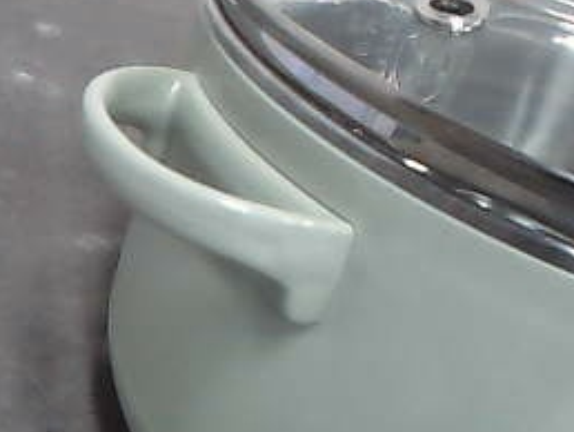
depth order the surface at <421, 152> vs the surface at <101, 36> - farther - the surface at <101, 36>
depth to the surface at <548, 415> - 194 mm
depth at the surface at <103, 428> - 308 mm
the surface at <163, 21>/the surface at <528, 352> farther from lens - the surface at <163, 21>
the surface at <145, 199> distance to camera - 209 mm
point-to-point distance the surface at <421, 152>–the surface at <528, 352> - 44 mm
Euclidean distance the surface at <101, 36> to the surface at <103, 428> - 319 mm
